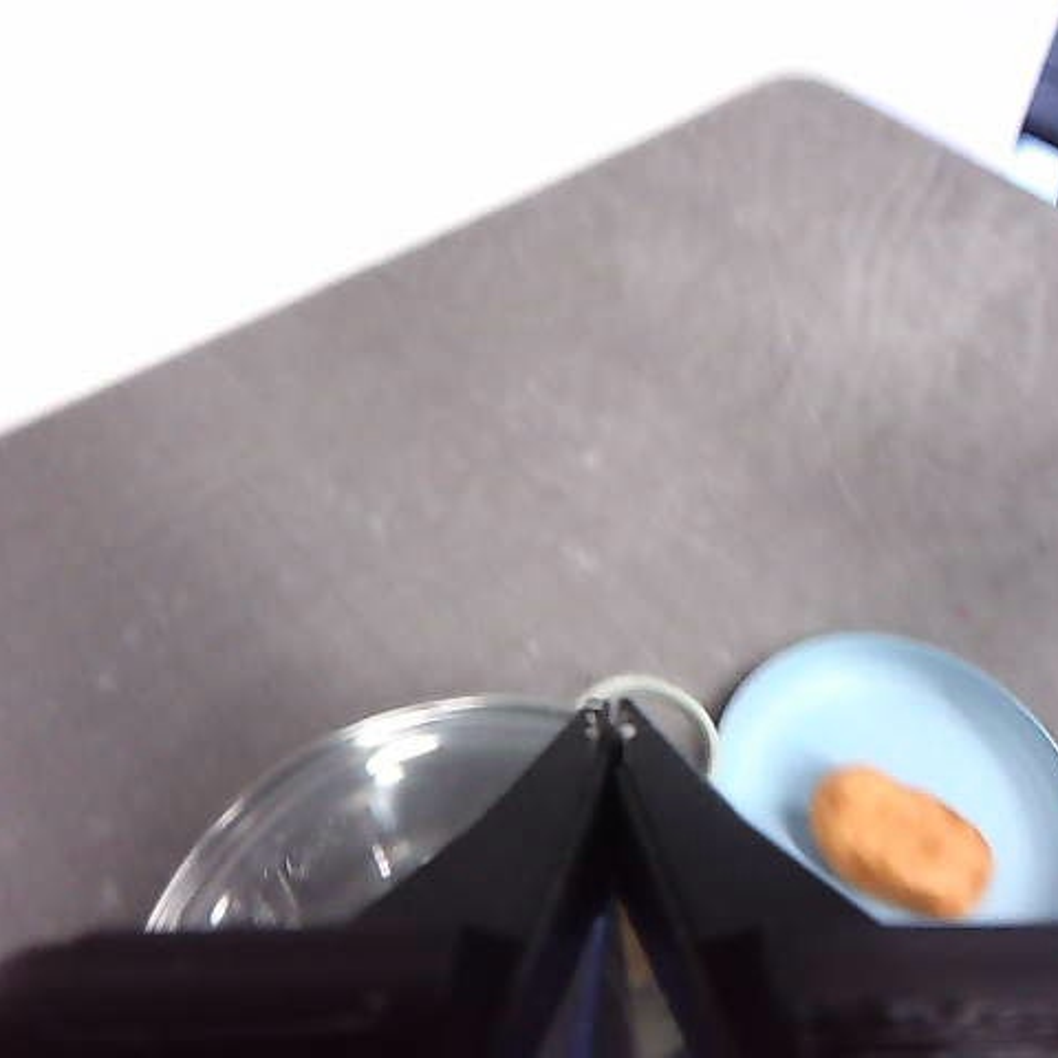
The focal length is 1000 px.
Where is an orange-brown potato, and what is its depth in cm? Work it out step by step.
Pixel: (900, 838)
Edges: (871, 897), (924, 791)
Size in pixels = sqrt((924 - 871)**2 + (897 - 791)**2) = 119 px
True size ~ 6.0 cm
Distance = focal length * true size / size in pixels = 1000 * 6.0 / 119 = 50.4 cm
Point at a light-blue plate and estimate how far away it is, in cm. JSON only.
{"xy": [990, 730], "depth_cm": 58.1}
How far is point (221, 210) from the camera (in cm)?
71.2
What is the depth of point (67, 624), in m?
0.608
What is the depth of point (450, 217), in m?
0.878
